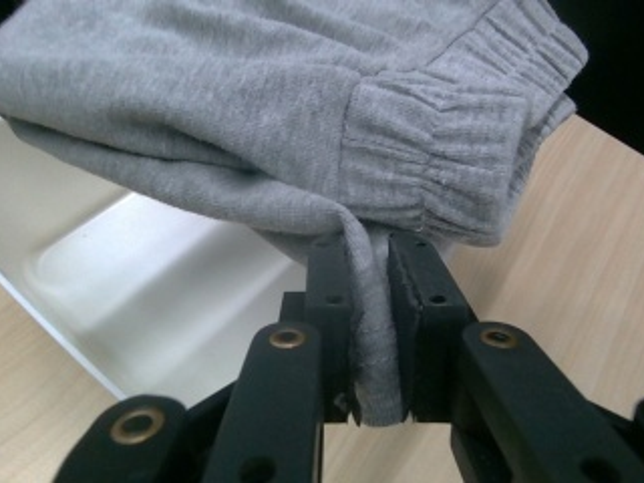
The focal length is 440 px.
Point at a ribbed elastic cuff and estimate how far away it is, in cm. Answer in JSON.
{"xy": [433, 129], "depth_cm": 11.5}
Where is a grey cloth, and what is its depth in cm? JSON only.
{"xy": [308, 119], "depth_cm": 12.1}
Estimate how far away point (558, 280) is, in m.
0.355
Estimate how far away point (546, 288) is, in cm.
34.8
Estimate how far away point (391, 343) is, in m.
0.092
